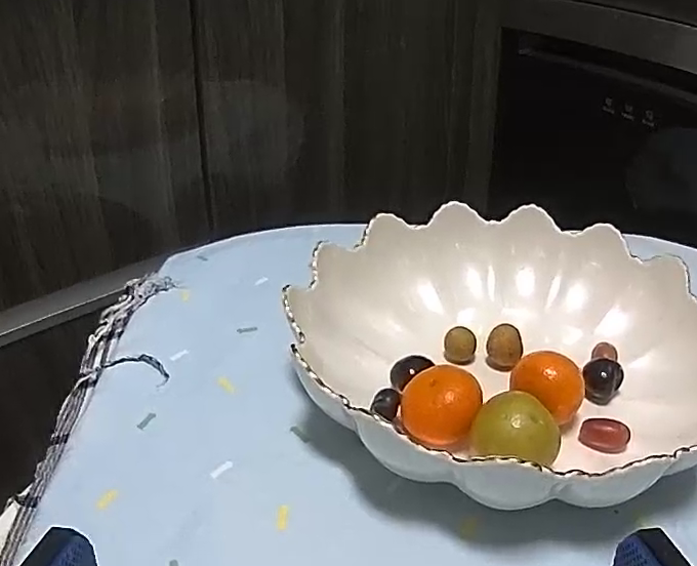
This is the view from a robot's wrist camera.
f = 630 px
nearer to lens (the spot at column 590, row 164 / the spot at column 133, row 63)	the spot at column 133, row 63
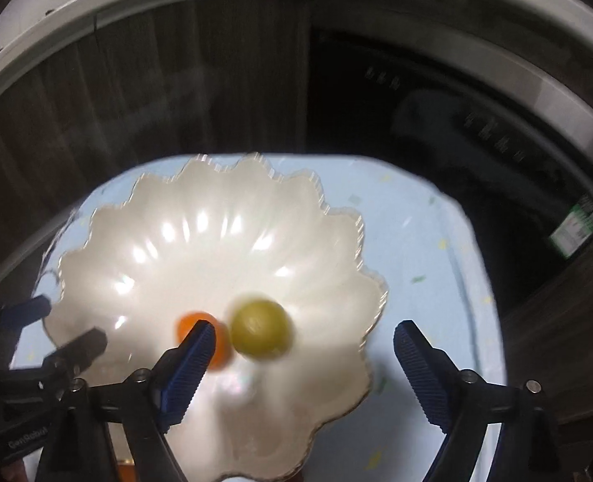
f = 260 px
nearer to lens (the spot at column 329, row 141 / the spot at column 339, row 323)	the spot at column 339, row 323
